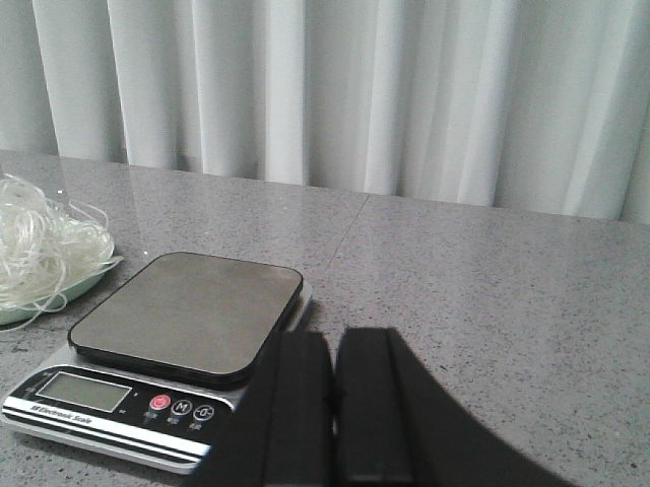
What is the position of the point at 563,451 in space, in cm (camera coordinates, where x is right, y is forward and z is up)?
(14.8, 30.9, -13.5)

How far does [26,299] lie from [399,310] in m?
0.308

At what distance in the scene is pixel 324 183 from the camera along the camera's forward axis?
0.767m

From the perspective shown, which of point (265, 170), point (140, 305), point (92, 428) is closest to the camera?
point (92, 428)

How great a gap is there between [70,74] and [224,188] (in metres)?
0.315

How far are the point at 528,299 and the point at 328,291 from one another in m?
0.187

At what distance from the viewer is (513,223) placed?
2.085ft

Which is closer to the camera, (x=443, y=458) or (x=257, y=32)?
(x=443, y=458)

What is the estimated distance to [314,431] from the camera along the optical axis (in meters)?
0.077

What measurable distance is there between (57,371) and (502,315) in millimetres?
353

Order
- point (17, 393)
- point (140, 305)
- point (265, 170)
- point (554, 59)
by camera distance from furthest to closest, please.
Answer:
point (265, 170), point (554, 59), point (140, 305), point (17, 393)

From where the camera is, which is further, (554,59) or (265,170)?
(265,170)

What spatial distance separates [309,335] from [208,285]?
12.28 inches

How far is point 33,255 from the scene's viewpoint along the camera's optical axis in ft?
1.327

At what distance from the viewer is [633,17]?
56.2 cm

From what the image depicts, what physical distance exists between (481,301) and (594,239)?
0.228m

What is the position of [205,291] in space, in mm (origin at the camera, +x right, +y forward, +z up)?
(-93, 399, -48)

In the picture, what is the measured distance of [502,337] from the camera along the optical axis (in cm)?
41.5

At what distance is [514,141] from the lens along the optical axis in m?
0.682

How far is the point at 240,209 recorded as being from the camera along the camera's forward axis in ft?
2.155

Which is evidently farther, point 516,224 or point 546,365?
point 516,224

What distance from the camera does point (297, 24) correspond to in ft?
2.162

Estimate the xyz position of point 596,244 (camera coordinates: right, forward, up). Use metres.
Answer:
(0.319, 0.587, -0.014)
